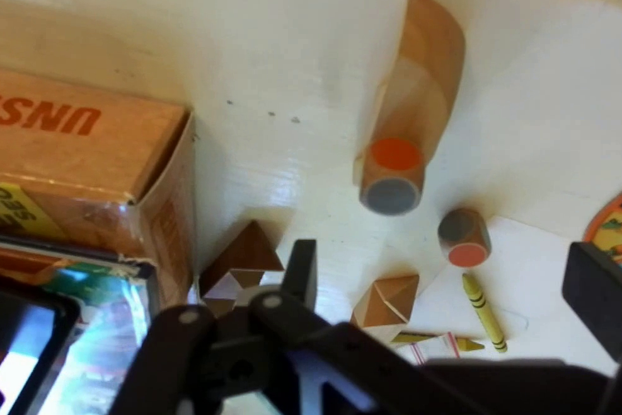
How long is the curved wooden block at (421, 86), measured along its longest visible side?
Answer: 6.7 centimetres
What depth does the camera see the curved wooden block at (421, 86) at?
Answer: 13.7 centimetres
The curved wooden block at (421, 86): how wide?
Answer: 2.3 centimetres
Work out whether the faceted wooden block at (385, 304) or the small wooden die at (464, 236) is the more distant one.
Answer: the faceted wooden block
